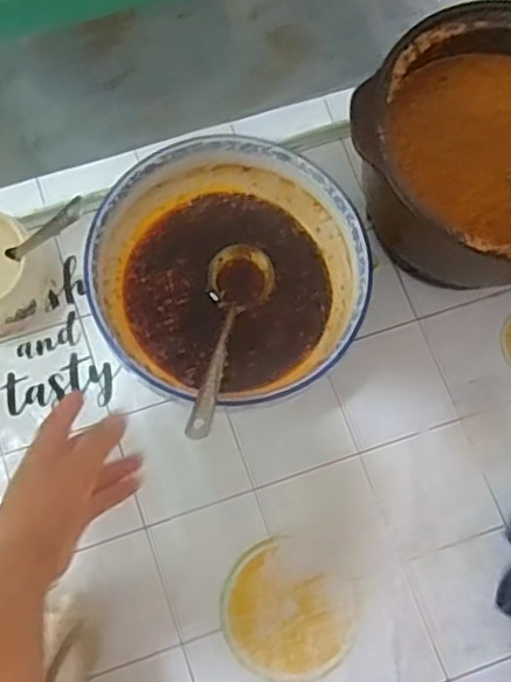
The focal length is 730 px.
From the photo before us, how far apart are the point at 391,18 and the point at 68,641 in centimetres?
168.3

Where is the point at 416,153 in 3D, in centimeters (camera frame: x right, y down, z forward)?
(13.7, -16.0, 63.5)

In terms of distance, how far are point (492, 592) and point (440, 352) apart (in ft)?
0.70

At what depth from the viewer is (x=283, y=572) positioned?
0.62 meters

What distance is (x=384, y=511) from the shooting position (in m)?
0.64

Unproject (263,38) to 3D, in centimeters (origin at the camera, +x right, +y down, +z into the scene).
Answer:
(1.6, -64.3, 156.8)

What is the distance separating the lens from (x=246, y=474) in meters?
0.64

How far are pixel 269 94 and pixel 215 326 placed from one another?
3.661 ft

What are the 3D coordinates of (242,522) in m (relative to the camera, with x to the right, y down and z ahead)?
(-0.012, 0.158, 0.630)

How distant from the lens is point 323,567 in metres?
0.62

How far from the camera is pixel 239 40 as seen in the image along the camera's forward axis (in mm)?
1548

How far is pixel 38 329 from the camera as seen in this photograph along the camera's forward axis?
660mm

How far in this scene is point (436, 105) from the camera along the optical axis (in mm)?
643

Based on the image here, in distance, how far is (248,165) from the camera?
0.64 metres

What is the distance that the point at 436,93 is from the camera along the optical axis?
64.7 cm

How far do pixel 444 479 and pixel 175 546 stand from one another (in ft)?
0.80

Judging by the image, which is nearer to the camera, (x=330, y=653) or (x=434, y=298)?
(x=330, y=653)

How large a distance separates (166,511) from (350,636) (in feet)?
0.61

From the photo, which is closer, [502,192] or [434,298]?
[502,192]

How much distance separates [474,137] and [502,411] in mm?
241
